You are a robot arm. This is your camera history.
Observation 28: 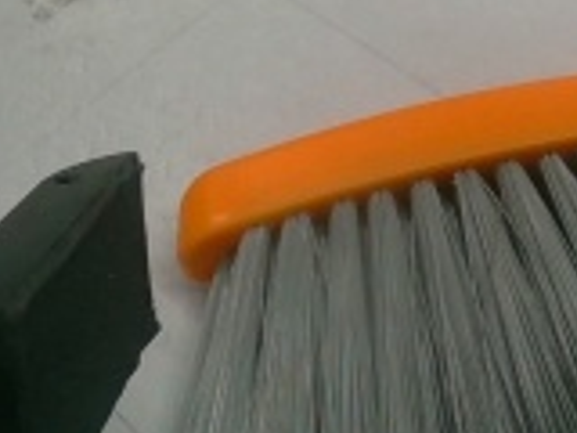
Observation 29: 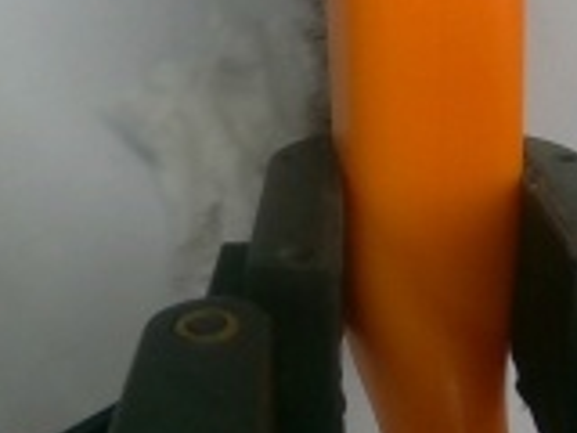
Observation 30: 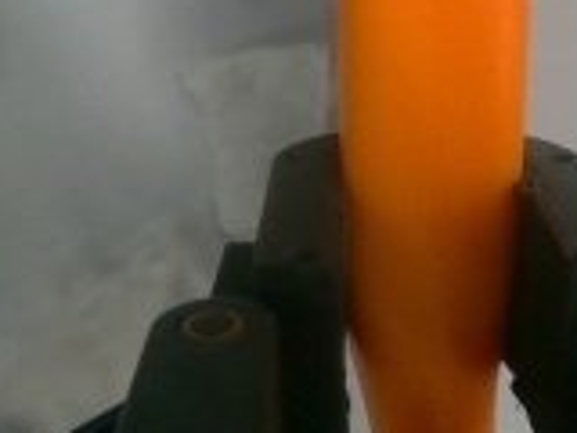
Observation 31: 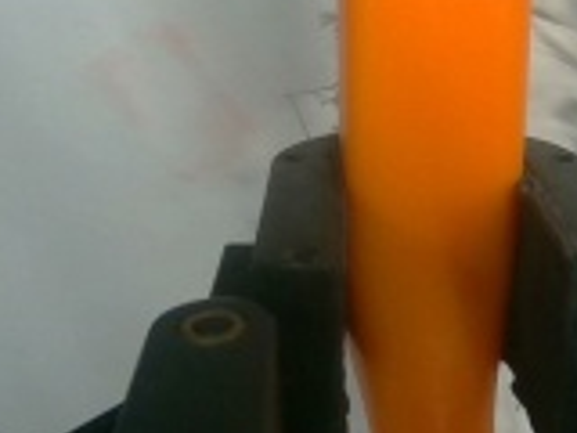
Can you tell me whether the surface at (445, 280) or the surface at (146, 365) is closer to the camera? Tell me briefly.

The surface at (146, 365), it seems.

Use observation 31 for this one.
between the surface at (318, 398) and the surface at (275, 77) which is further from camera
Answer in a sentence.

The surface at (275, 77) is farther.

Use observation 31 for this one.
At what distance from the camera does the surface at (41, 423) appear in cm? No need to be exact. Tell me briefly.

Maybe 21 centimeters.

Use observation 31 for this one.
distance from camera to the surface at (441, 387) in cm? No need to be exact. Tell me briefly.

Estimated at 9 centimeters.

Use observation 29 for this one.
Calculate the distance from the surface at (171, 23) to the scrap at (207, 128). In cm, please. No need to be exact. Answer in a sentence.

It's about 2 centimeters.

